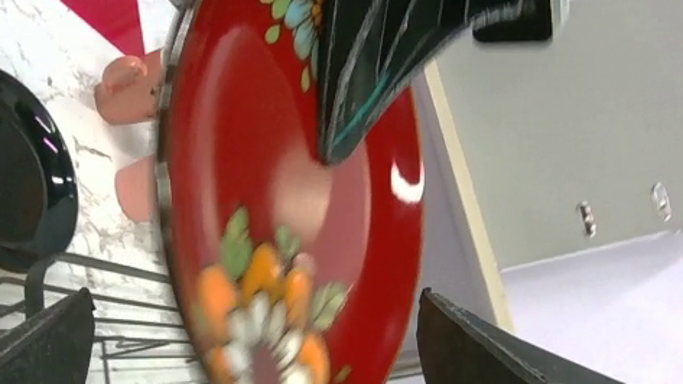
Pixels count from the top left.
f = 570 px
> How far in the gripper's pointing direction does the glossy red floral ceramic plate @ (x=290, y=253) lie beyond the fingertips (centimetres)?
2.9 centimetres
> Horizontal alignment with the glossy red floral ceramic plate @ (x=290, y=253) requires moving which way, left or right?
Right
